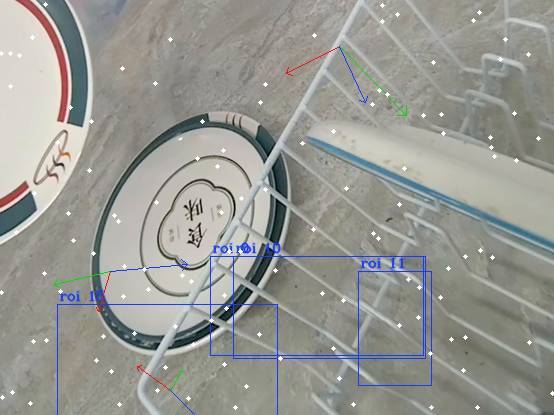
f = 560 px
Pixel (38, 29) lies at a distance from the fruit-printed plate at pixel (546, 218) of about 0.334 m.
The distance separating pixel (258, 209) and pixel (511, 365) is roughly 0.204 m.
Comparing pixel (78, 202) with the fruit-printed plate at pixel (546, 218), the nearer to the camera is the fruit-printed plate at pixel (546, 218).
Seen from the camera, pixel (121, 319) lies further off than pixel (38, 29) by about 0.098 m.
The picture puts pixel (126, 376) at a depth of 0.465 m.
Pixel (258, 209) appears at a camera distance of 0.446 m.
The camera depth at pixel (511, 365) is 0.336 m.
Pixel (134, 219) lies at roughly 0.508 m from the camera.
